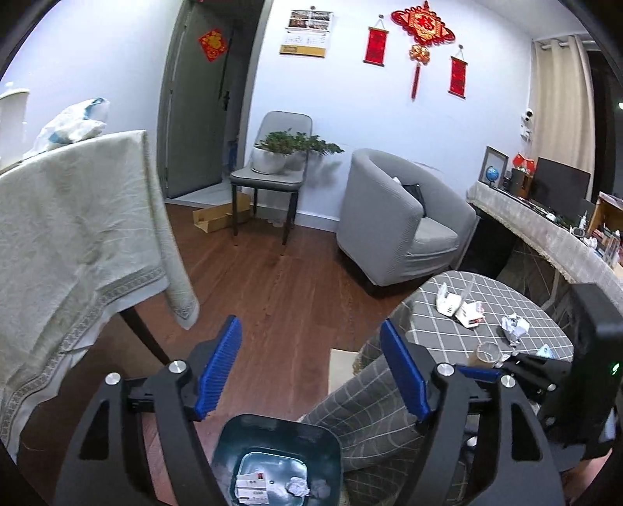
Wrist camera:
Q1. So how much further back is the point at (285, 81) than the dark teal trash bin at (278, 459), then?
A1. 84.4 centimetres

Q2. Could you estimate how far the grey armchair at (397, 222) is from the camera?
A2. 95.9 centimetres

Q3. What's the depth of the grey checked cloth at (491, 311) in this frame?
A3. 35.5 centimetres

